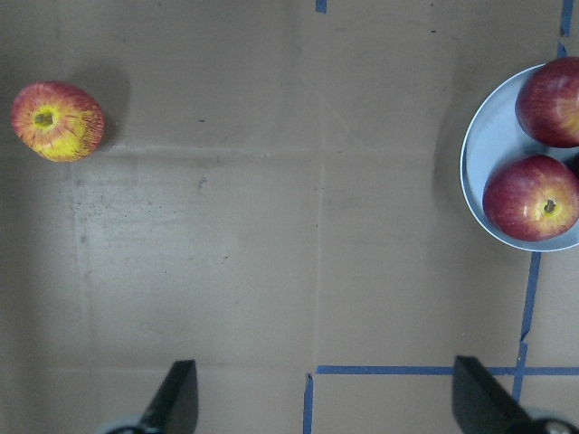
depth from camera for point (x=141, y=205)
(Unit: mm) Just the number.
428
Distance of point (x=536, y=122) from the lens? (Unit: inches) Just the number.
14.5
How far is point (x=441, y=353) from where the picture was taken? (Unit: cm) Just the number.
46.4
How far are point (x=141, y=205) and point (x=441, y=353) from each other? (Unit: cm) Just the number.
36.1
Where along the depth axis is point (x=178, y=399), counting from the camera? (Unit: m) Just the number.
0.123
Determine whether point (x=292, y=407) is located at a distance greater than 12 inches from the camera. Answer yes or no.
yes
